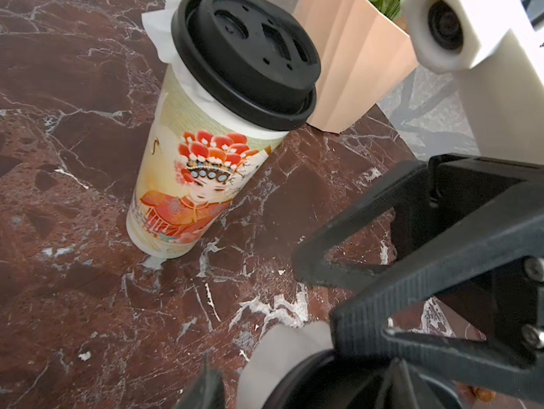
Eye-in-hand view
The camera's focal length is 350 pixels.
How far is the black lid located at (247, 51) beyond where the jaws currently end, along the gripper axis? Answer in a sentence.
That'd be 118 millimetres.
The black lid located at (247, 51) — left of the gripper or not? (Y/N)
Y.
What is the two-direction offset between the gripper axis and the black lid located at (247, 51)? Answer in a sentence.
Move 28 millimetres left and 67 millimetres up.
